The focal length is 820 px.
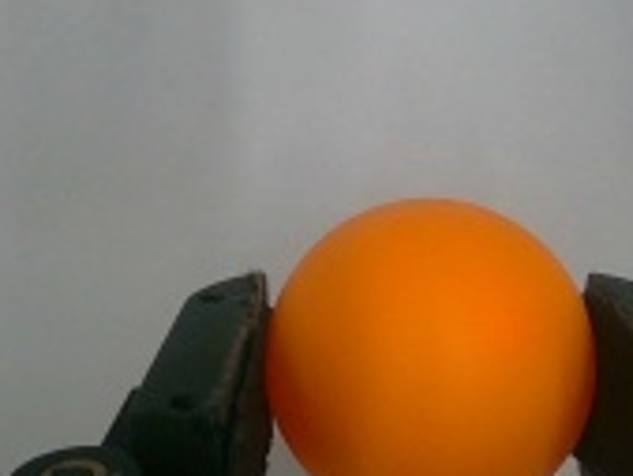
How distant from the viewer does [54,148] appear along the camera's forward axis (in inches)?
6.33

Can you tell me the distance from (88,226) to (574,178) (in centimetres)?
9.2

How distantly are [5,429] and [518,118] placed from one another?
112mm

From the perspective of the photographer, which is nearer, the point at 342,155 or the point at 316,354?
the point at 316,354

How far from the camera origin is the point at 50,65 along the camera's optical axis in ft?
0.537

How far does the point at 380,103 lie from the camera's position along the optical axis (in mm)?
155

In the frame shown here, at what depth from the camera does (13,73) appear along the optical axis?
16.4 centimetres

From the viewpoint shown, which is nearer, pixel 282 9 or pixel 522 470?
pixel 522 470

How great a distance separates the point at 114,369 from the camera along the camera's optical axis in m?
0.152

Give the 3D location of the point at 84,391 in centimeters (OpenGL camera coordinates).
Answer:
(-4.3, -2.9, -15.2)

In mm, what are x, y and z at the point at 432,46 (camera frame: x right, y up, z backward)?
(22, 36, -156)

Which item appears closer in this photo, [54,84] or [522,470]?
[522,470]

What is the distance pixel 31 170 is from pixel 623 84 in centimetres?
11.3

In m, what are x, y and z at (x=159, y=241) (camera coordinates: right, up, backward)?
(-0.029, -0.001, -0.155)

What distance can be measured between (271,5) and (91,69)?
0.037 metres

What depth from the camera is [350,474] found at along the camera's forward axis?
0.078 meters

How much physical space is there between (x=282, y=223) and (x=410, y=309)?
7.9cm

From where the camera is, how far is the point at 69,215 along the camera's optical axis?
15.8cm

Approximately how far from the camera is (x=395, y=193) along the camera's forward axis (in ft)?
0.497

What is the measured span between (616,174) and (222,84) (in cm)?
7.6

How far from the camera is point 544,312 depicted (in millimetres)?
80
